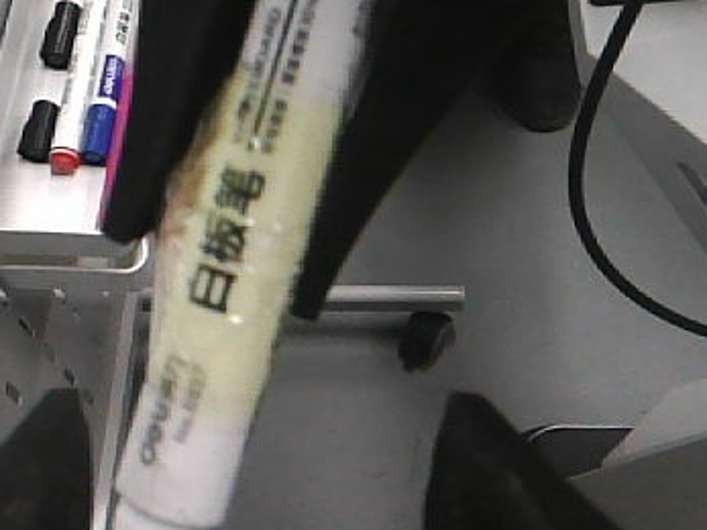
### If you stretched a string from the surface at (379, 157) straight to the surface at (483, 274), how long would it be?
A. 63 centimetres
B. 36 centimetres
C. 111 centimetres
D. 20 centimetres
C. 111 centimetres

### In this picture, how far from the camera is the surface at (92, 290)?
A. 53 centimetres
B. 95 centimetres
A. 53 centimetres

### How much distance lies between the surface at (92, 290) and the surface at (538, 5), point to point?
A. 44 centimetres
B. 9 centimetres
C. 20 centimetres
A. 44 centimetres

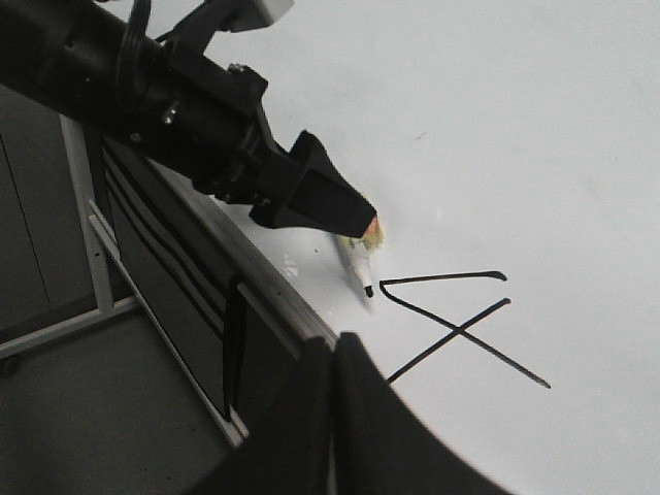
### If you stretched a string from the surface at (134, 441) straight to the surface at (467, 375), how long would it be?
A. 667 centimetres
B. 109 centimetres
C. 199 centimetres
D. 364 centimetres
B. 109 centimetres

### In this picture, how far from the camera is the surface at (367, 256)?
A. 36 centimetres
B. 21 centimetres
A. 36 centimetres

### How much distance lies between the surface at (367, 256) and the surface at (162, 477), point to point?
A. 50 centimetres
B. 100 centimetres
B. 100 centimetres

